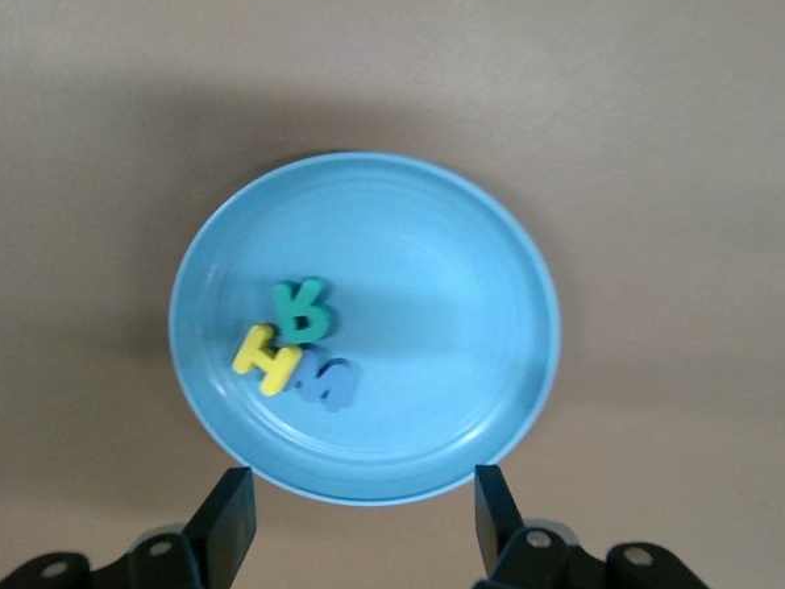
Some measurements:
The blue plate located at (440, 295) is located 0.127 metres from the end effector's fingertips.
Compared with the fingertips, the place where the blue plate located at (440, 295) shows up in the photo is higher.
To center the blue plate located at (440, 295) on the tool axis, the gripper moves 0.034 metres right and 0.048 metres up.
